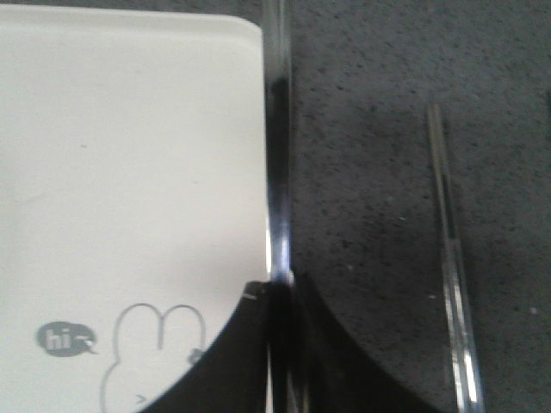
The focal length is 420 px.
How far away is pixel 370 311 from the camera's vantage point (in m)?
0.23

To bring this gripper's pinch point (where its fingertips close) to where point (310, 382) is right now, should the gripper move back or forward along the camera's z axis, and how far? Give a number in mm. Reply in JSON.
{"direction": "back", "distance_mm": 43}

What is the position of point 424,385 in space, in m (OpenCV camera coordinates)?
(0.078, 0.098, 0.221)

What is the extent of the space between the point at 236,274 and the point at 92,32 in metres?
0.16

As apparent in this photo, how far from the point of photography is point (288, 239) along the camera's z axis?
0.10m

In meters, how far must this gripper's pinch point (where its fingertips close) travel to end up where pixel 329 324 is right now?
0.03

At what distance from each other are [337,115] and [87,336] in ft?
0.59

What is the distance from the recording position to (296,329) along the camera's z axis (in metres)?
0.09

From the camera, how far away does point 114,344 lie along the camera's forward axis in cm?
22.5

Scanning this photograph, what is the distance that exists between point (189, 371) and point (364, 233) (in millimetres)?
172

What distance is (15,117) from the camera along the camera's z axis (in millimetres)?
243

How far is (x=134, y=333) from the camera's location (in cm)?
22.6

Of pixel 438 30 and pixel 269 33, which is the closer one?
pixel 269 33

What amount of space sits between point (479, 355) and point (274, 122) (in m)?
0.19

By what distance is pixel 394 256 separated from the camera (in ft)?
0.76

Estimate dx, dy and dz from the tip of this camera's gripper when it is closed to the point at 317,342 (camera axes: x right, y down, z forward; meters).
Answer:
(0.005, -0.004, -0.035)

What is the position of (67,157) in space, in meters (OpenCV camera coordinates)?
(-0.115, -0.022, 0.240)

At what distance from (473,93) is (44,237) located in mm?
252

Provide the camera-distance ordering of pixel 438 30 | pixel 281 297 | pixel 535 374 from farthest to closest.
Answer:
pixel 438 30, pixel 535 374, pixel 281 297

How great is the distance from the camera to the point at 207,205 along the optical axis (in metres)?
0.23

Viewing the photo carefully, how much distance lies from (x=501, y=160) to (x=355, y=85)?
9.1cm

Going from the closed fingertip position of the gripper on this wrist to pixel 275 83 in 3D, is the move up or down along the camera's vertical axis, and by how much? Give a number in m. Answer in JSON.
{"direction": "up", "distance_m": 0.060}

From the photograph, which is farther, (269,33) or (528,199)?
(528,199)

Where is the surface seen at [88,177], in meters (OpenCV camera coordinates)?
(-0.103, -0.011, 0.238)

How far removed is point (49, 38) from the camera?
24.9cm

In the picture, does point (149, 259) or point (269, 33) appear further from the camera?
point (149, 259)

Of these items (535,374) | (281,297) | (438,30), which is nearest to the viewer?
(281,297)
